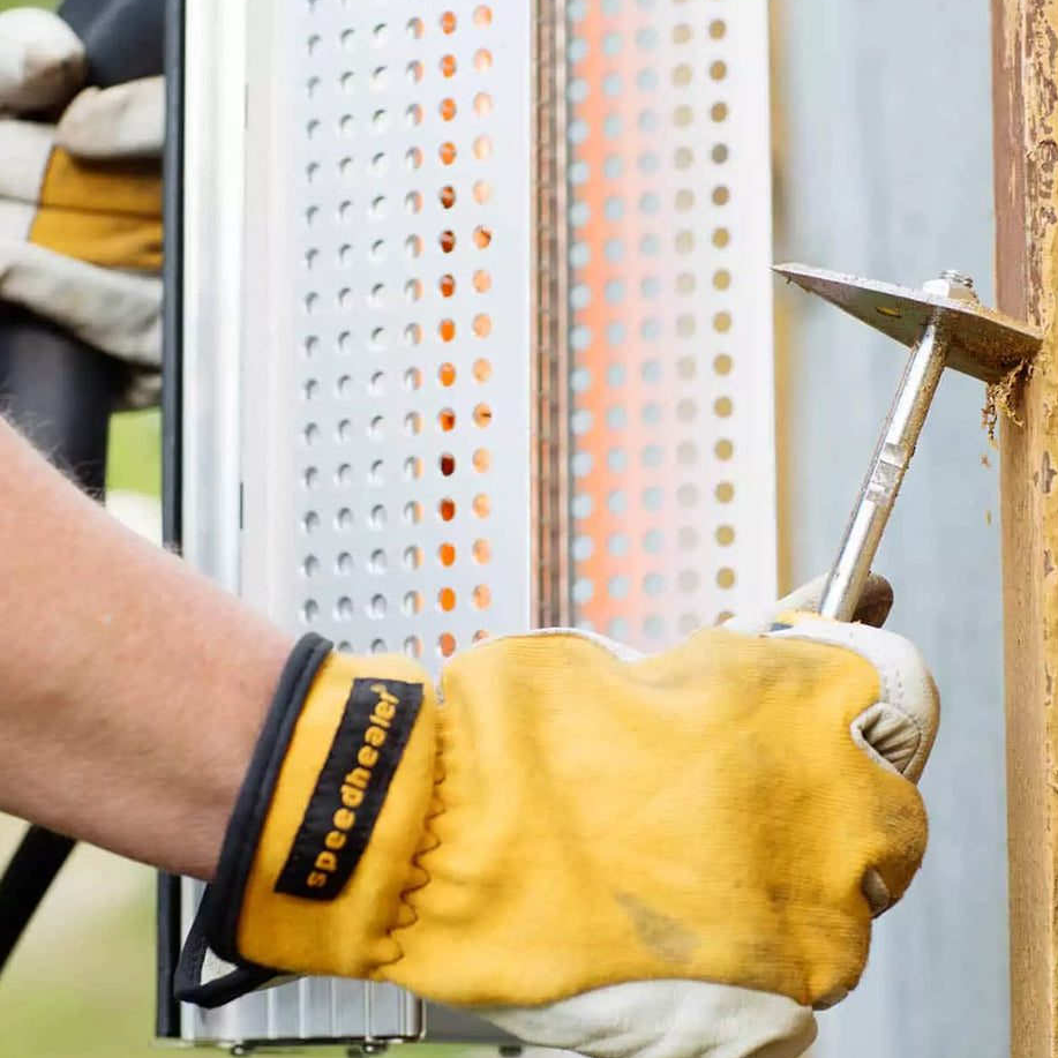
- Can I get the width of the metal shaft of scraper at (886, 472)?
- 0.9 cm or so.
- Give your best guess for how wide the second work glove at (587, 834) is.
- I'd say 10.0 cm.
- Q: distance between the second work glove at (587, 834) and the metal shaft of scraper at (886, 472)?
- The distance is about 13.1 cm.
